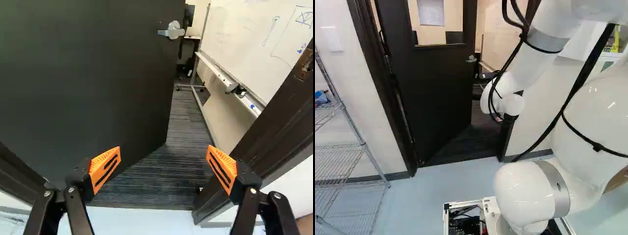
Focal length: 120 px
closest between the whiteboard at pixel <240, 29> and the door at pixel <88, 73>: the door
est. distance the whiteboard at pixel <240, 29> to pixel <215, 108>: 0.788 m
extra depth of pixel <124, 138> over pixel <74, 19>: 0.468 m
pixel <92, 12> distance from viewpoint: 0.382 m
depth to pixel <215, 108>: 1.449 m
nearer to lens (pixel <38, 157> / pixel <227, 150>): pixel <38, 157>
